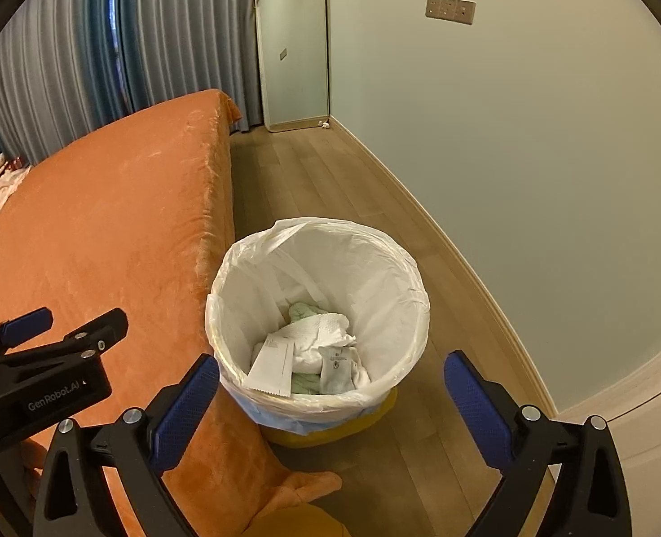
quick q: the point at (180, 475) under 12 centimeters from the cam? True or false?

False.

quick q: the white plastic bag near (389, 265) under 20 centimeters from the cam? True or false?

False.

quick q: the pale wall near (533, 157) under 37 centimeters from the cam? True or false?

False.

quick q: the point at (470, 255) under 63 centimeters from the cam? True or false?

False.

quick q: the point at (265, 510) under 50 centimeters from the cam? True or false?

True.

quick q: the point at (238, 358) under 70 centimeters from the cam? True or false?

True.

